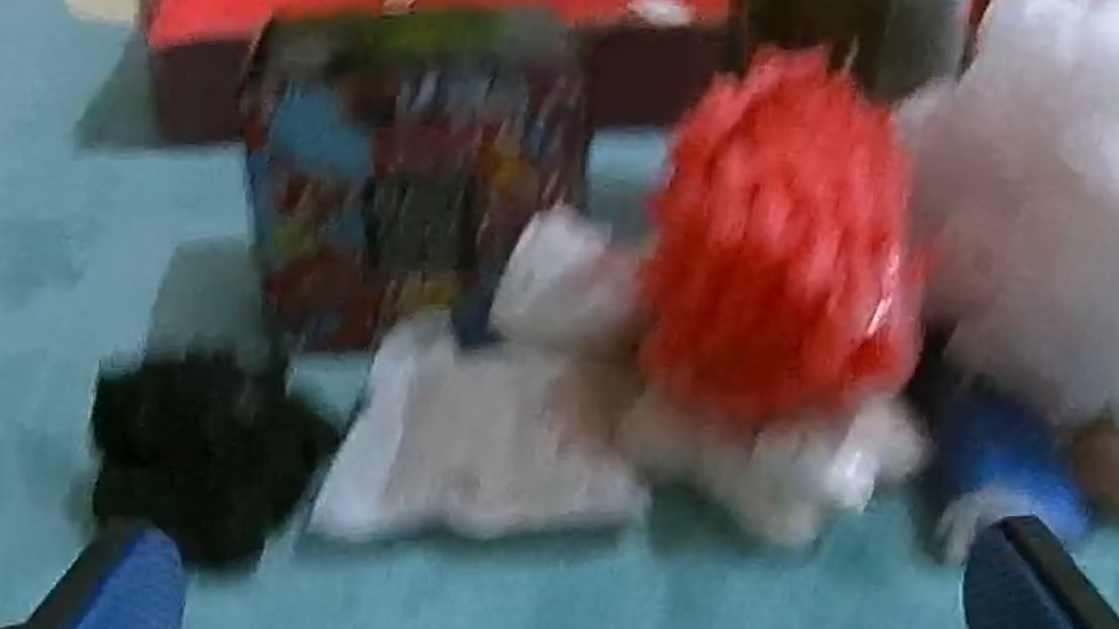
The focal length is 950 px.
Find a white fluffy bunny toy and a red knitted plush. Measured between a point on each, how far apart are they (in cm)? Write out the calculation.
White fluffy bunny toy: at (1113, 209), depth ~ 14.0 cm
Red knitted plush: at (779, 286), depth ~ 13.6 cm
Gap across the image ~ 6.2 cm
Depth gap = 14.0 - 13.6 = 0.4 cm
Distance = sqrt(gap across the image**2 + depth gap**2) = sqrt(6.2**2 + 0.4**2) = 6.2 cm
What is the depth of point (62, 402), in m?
0.178
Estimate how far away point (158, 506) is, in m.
0.136
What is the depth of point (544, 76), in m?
0.174
